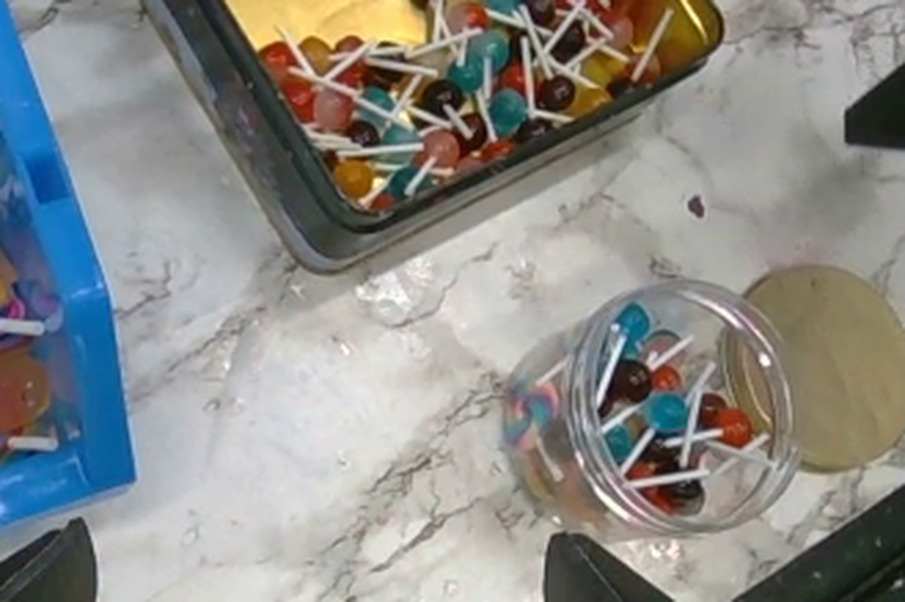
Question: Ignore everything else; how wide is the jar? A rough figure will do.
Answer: 9 cm

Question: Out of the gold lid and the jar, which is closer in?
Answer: the jar

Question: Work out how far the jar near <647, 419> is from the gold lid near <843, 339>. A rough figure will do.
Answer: 13 cm

